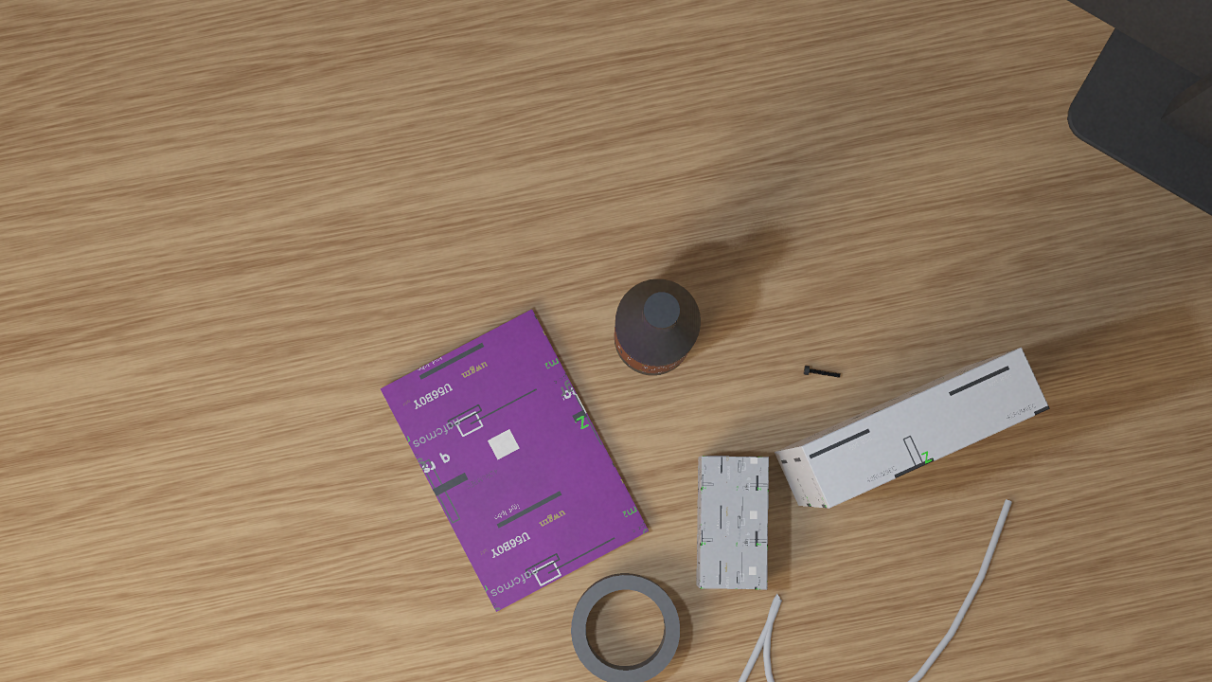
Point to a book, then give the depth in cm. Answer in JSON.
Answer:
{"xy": [514, 460], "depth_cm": 196.6}

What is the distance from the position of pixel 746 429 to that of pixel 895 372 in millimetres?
156

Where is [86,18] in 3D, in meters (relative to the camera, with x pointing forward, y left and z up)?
(2.014, 0.514, 0.319)

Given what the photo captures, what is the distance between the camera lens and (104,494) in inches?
77.97

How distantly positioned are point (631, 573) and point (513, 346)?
24.8 centimetres

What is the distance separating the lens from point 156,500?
198.0 cm

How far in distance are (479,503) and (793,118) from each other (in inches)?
19.17

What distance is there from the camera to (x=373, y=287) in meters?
1.996

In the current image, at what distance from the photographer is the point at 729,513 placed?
75.14 inches

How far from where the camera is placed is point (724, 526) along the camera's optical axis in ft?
6.259

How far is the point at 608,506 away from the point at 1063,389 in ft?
1.509

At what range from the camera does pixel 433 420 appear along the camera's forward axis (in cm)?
196.9

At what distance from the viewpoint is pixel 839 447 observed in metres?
1.715

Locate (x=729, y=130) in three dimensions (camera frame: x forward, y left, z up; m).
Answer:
(2.008, -0.122, 0.208)

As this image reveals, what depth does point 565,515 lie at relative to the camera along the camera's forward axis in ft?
6.438
